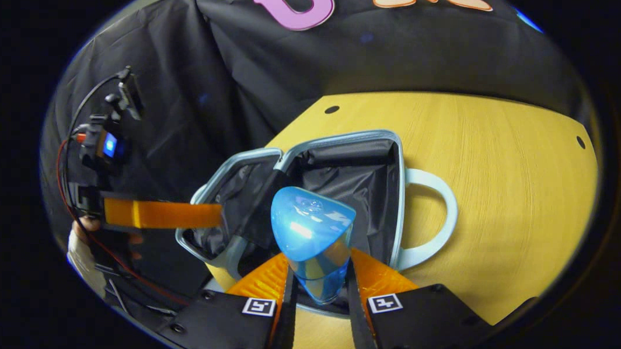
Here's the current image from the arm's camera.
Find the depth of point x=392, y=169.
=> 0.279 m
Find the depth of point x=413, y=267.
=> 0.193 m
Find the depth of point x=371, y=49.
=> 0.434 m
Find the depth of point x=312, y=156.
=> 0.400 m
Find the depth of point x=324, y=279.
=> 0.086 m
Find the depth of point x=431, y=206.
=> 0.247 m
